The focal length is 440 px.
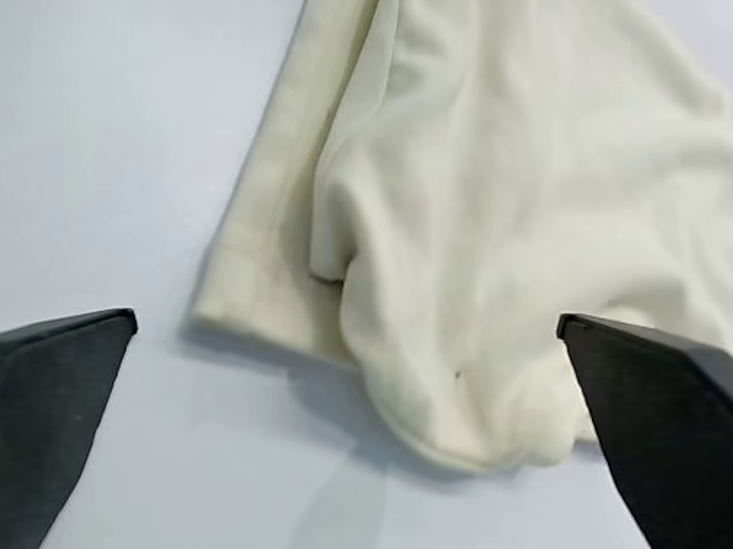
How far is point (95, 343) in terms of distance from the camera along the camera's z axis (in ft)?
0.268

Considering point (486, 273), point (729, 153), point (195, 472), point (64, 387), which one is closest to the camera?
point (64, 387)

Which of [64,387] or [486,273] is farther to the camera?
[486,273]

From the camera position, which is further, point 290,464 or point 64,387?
point 290,464

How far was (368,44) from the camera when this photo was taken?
0.503ft

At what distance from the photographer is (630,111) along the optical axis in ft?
0.762

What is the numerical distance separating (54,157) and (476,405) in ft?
0.455

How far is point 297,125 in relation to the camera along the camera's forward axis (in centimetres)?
13.7

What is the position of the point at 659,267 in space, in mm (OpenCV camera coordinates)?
(134, -3, 208)

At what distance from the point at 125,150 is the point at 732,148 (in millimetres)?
329

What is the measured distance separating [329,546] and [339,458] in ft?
0.078

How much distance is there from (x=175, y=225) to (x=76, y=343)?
0.050 metres

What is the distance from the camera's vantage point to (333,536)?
121mm

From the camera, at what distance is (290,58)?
14.3cm

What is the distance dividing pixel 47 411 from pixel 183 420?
4.3 centimetres

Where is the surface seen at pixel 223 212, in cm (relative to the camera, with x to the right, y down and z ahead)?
(-4.1, -1.8, 12.5)

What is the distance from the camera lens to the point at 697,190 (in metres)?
0.246

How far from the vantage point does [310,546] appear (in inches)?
4.62

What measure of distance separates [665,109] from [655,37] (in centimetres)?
4.3

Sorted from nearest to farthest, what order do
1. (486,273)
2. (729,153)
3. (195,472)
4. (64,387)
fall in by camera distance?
(64,387) → (195,472) → (486,273) → (729,153)

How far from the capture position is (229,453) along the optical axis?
11.3cm

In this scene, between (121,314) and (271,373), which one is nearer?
(121,314)

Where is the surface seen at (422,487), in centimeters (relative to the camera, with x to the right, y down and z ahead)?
(1.8, 6.7, 13.7)
